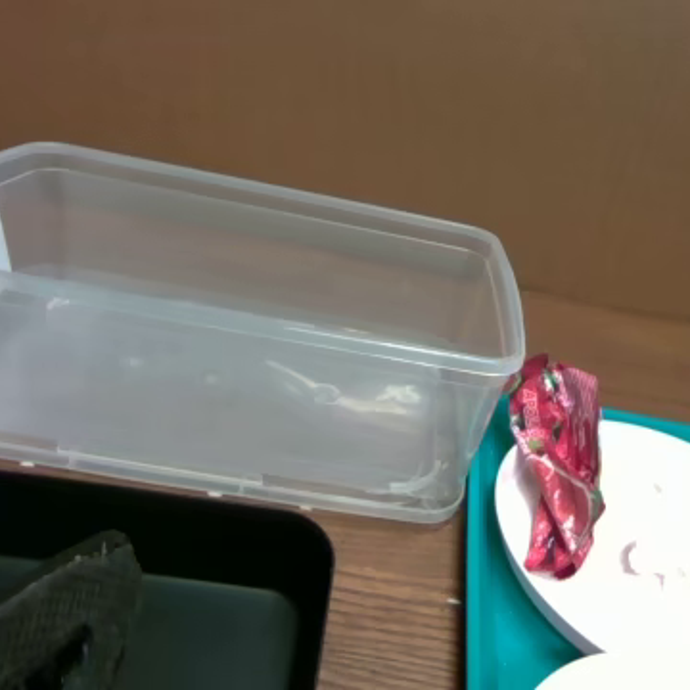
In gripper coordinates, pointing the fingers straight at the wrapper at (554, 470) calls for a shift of 6.3 centimeters to the right and 13.6 centimeters down.
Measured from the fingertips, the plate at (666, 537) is 29.7 centimeters away.
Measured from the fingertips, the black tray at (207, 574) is 20.8 centimeters away.
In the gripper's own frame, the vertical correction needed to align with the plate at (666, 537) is 18.0 centimeters down.
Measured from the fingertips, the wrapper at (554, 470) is 25.2 centimeters away.
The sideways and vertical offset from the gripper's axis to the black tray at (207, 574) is 9.9 centimeters to the left and 13.3 centimeters down.
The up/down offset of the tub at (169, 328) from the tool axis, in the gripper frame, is 3.7 centimeters down.
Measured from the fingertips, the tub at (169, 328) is 20.8 centimeters away.
